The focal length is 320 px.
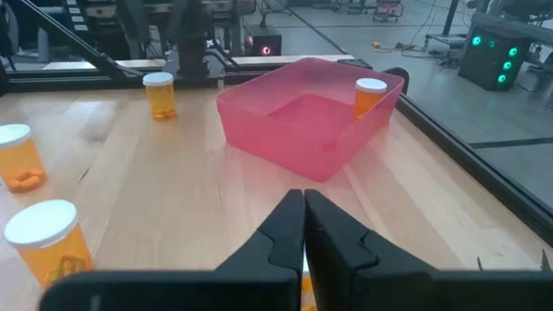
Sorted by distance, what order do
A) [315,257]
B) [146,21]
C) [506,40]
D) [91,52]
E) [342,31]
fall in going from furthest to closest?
[342,31] > [506,40] > [91,52] > [146,21] > [315,257]

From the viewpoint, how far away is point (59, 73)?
25.11 inches

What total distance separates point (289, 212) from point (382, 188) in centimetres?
33.0

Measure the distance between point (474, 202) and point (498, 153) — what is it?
2.17 metres

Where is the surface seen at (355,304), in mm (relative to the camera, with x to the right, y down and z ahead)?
(15, 29, 62)

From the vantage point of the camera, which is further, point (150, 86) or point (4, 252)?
point (150, 86)

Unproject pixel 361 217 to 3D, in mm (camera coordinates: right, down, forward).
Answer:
(92, 67, 346)

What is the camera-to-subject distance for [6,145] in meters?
0.33

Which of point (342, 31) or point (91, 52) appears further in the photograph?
point (342, 31)

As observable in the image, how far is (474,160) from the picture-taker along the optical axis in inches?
16.38

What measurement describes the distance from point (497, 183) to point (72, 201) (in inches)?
19.34

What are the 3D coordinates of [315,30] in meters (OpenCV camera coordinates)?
(0.507, -1.617, 4.131)

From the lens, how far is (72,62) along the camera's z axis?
0.68 meters

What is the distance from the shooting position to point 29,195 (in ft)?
1.17

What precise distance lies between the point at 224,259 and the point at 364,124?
9.66 inches

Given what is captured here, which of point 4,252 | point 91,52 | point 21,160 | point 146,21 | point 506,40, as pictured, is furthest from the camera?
point 506,40

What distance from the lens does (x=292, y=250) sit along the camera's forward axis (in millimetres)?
66

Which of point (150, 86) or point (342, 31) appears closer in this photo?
point (150, 86)

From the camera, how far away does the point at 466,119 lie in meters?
2.54

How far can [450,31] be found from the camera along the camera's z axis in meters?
3.95

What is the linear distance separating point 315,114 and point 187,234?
1.060 ft

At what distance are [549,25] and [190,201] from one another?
3.92 m

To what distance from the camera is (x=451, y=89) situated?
10.212 ft
